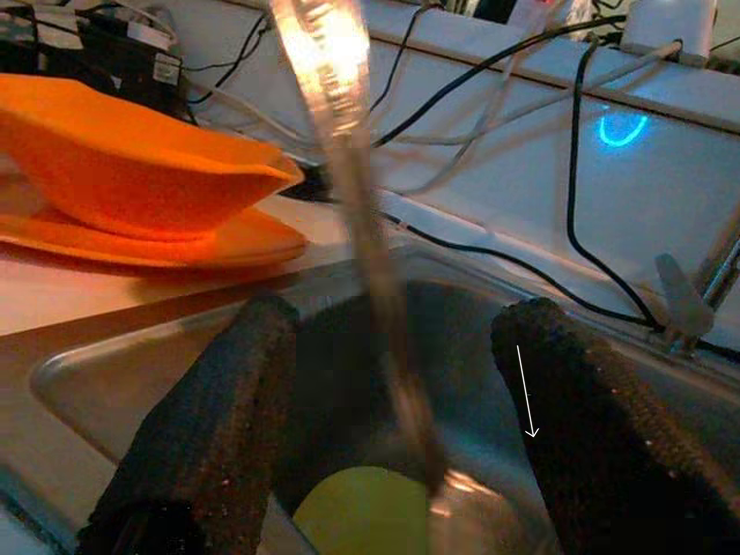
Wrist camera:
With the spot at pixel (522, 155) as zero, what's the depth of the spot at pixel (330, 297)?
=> -19.8 centimeters
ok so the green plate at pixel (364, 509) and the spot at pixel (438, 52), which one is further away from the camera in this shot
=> The spot at pixel (438, 52)
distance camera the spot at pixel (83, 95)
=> 32.0 centimeters
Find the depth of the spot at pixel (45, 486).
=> 10.9 centimeters
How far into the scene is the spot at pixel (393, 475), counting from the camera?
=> 36.6 centimeters
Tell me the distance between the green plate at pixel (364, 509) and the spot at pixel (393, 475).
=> 4.2 centimeters
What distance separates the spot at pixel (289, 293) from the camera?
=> 27.5 centimeters
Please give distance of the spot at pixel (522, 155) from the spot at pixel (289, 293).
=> 33.6 centimeters
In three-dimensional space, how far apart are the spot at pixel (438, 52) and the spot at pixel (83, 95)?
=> 34.9 centimeters
